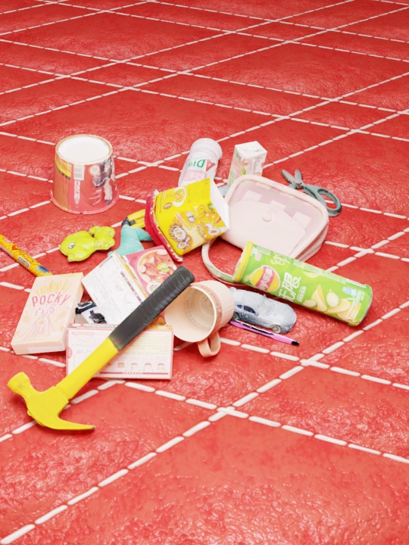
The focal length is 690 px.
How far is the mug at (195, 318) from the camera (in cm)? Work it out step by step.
Edges: (223, 283), (181, 340)
Actual size parallel to the image plane ≈ 10.8 cm
Size in the image = sqrt((223 - 181)^2 + (340 - 283)^2) = 71 px
Distance from the camera = focal length * actual size / size in the image = 690 * 10.8 / 71 = 105.0 cm
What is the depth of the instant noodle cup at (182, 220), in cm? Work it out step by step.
Edges: (151, 237), (220, 191)
Actual size parallel to the image plane ≈ 14.4 cm
Size in the image = sqrt((220 - 151)^2 + (237 - 191)^2) = 83 px
Distance from the camera = focal length * actual size / size in the image = 690 * 14.4 / 83 = 119.7 cm
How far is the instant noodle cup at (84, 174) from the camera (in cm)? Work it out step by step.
Edges: (84, 134), (84, 214)
Actual size parallel to the image plane ≈ 15.4 cm
Size in the image = 214 - 134 = 80 px
Distance from the camera = focal length * actual size / size in the image = 690 * 15.4 / 80 = 132.8 cm
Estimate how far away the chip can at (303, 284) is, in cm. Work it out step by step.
Edges: (238, 260), (369, 308)
Actual size parallel to the image plane ≈ 22.6 cm
Size in the image = sqrt((369 - 238)^2 + (308 - 260)^2) = 140 px
Distance from the camera = focal length * actual size / size in the image = 690 * 22.6 / 140 = 111.4 cm
